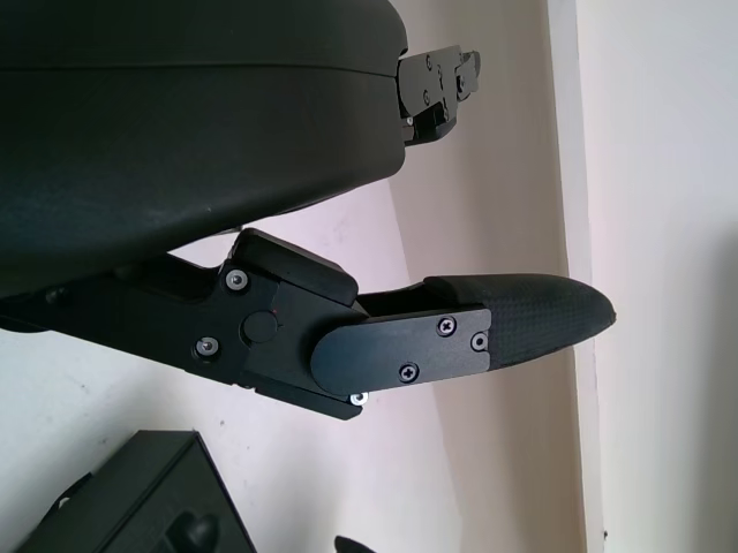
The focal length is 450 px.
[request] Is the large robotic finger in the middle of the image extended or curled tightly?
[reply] The finger is extended, with only a slight bend at its joint.
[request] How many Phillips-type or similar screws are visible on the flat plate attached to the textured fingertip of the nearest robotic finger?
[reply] Three screws are visible on that plate.
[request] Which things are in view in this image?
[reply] The image shows a black robotic hand with jointed fingers, a dark angular object in the lower left corner, and pale surfaces behind them.
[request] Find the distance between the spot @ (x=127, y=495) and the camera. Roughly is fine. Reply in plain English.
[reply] About 171 mm.
